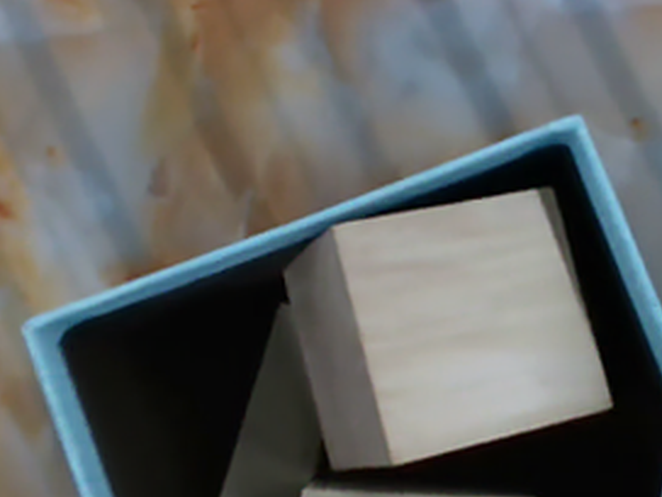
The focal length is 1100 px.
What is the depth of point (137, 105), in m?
0.342
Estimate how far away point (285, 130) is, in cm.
34.0
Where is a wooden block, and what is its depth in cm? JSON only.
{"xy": [451, 359], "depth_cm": 26.6}
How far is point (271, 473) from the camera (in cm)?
31.8
